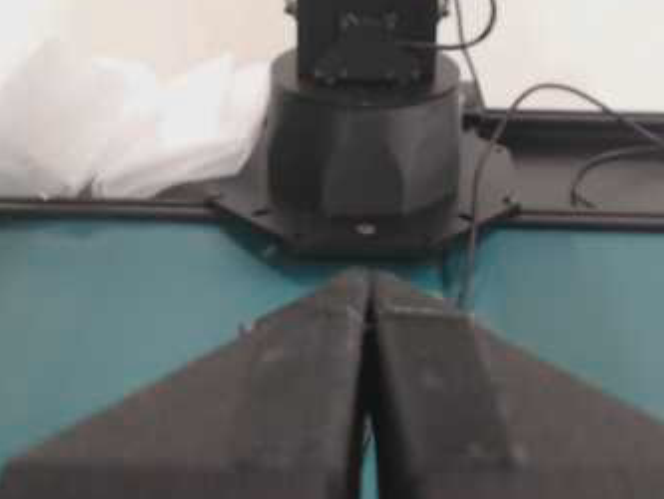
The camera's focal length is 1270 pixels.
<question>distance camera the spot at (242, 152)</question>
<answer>76.5 cm</answer>
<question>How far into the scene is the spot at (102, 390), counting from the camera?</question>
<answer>57.3 cm</answer>
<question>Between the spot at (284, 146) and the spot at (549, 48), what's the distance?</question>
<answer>50.2 cm</answer>
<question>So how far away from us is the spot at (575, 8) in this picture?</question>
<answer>110.7 cm</answer>
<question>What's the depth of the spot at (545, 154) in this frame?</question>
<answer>79.7 cm</answer>
